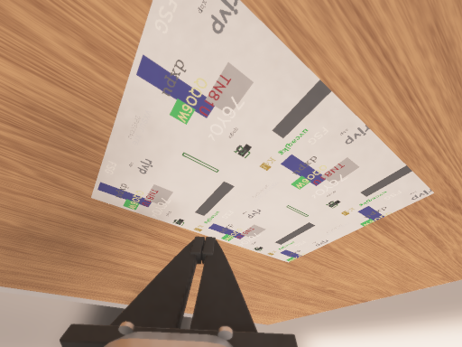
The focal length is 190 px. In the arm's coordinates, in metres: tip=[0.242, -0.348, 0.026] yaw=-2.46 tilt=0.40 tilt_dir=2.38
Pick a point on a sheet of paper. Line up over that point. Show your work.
Sheet of paper: pixel (243, 138)
Going straight down, the gripper lands at: (211, 175)
Gap right in the picture ≈ 0.028 m
Gap up in the picture ≈ 0.039 m
Picture right, in the arm's axes = (cos(yaw), sin(yaw)) = (cos(-2.46), sin(-2.46)) = (-0.777, -0.630)
Picture up, in the arm's axes = (-sin(yaw), cos(yaw)) = (0.630, -0.777)
Move = gap right × picture right + gap up × picture up = 0.028 × (-0.777, -0.630) + 0.039 × (0.630, -0.777) = (0.003, -0.048) m
Target = tip + move = (0.242, -0.348) + (0.003, -0.048) = (0.245, -0.396) m
Distance to move = √(0.003² + (-0.048)²) = 0.048 m
Lined up already (within 0.02 m)? 0.048 ≥ 0.02, so no
